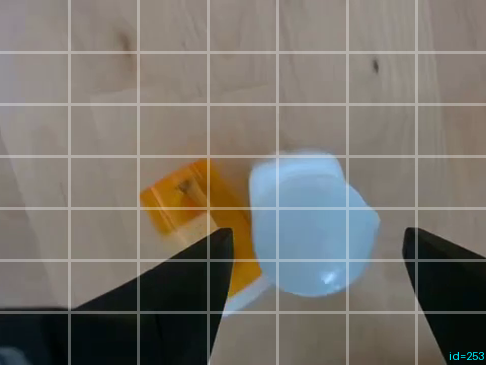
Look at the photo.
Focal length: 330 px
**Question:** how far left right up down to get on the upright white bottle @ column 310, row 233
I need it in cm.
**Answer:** Left 0.3 cm / up 0.4 cm.

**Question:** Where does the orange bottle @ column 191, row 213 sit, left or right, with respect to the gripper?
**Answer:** Left.

